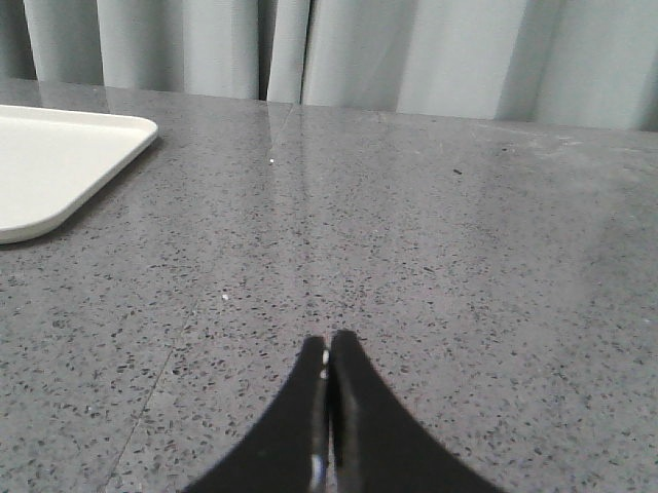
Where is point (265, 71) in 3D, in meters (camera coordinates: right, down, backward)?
(-0.073, -0.199, -0.619)

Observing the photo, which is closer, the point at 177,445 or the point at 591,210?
the point at 177,445

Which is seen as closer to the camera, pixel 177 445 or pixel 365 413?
pixel 365 413

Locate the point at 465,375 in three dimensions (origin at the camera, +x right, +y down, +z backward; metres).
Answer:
(0.060, 0.061, -0.220)

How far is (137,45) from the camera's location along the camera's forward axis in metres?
0.605

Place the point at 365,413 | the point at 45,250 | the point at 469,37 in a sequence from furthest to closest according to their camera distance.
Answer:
the point at 469,37
the point at 45,250
the point at 365,413

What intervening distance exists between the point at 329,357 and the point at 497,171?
392 mm

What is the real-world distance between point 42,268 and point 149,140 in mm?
182

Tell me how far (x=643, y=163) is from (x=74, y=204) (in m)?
0.502

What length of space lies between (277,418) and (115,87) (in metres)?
0.622

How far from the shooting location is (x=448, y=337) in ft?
0.793

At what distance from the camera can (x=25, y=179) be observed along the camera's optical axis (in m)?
0.360

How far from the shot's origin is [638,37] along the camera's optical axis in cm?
57.0

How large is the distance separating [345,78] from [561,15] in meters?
0.252

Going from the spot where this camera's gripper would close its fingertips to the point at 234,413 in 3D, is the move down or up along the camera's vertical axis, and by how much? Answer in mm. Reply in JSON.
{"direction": "down", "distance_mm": 36}

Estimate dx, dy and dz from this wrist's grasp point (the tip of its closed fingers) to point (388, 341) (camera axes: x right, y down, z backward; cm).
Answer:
(2.6, 1.8, -12.0)

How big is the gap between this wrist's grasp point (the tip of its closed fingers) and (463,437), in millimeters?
99

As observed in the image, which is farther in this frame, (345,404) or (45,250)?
(45,250)

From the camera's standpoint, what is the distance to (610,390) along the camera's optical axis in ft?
0.718

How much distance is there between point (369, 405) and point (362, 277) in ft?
0.656

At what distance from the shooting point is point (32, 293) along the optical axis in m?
0.249

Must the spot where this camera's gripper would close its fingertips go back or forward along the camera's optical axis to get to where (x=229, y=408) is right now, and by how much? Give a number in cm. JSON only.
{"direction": "forward", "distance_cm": 7.8}

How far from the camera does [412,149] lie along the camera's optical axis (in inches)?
19.22

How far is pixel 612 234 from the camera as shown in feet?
1.158

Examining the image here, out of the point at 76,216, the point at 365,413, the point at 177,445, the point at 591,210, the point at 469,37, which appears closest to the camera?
the point at 365,413

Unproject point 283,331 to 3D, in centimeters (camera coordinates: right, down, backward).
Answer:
(-2.0, 4.5, -23.7)

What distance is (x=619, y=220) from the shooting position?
37.7 centimetres
